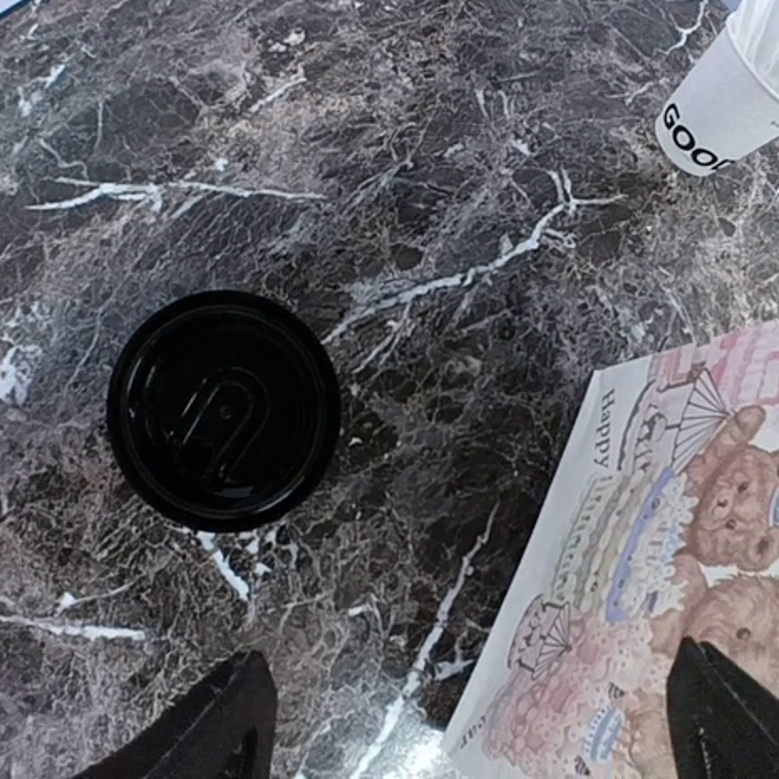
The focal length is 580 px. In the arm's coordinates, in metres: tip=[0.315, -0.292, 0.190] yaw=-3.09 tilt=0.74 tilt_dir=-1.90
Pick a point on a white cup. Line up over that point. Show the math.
White cup: at (726, 109)
Where the gripper would land: (349, 588)
Gap right in the picture ≈ 0.215 m
Gap up in the picture ≈ 0.276 m
Picture right, in the arm's axes = (cos(yaw), sin(yaw)) = (cos(-3.09), sin(-3.09)) = (-0.999, -0.052)
Picture up, in the arm's axes = (-sin(yaw), cos(yaw)) = (0.052, -0.999)
Move = gap right · picture right + gap up · picture up = 0.215 · (-0.999, -0.052) + 0.276 · (0.052, -0.999) = (-0.200, -0.287) m
New position = tip + move = (0.315, -0.292) + (-0.200, -0.287) = (0.115, -0.579) m
Length of the move = √((-0.200)² + (-0.287)²) = 0.350 m
Lined up before the move (within 0.02 m)? 0.350 ≥ 0.02, so no
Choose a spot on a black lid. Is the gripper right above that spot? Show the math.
Black lid: at (223, 411)
Where the gripper would land: (349, 588)
Gap right in the picture ≈ -0.057 m
Gap up in the picture ≈ 0.073 m
Picture right, in the arm's axes = (cos(yaw), sin(yaw)) = (cos(-3.09), sin(-3.09)) = (-0.999, -0.052)
Picture up, in the arm's axes = (-sin(yaw), cos(yaw)) = (0.052, -0.999)
Move = gap right · picture right + gap up · picture up = -0.057 · (-0.999, -0.052) + 0.073 · (0.052, -0.999) = (0.061, -0.070) m
New position = tip + move = (0.315, -0.292) + (0.061, -0.070) = (0.376, -0.362) m
Length of the move = √(0.061² + (-0.070)²) = 0.093 m
Lined up (within 0.02 m)? 0.093 ≥ 0.02, so no
